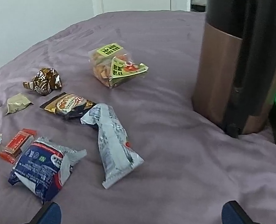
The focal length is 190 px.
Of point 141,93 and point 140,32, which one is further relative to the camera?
point 140,32

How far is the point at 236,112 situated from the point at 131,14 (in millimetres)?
935

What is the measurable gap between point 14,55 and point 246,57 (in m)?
1.491

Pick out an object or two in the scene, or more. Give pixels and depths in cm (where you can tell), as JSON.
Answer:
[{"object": "blue-and-white bag", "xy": [43, 169], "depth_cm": 17.3}, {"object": "long pale blue packet", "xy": [112, 144], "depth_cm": 20.3}, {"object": "tall copper-and-black cylindrical container", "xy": [243, 62]}]

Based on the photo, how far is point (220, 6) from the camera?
0.191m

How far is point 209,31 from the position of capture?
0.766 ft

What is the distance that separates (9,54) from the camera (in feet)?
3.735

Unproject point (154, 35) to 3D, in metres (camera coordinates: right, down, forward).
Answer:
(0.051, -0.250, 0.585)

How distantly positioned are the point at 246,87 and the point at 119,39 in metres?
0.465

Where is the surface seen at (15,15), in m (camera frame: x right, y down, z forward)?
(-0.906, -0.789, 1.105)

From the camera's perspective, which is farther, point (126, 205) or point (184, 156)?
point (184, 156)

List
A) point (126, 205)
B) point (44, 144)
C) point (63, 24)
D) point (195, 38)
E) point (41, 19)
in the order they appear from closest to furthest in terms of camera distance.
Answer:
point (126, 205)
point (44, 144)
point (195, 38)
point (41, 19)
point (63, 24)

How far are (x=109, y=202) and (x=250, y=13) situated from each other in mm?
246

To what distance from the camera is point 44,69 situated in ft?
1.119

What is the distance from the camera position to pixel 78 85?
0.361 meters

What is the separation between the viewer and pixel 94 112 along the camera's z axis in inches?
10.25

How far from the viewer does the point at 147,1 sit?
1.933 metres

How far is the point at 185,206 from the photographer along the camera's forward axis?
0.526ft
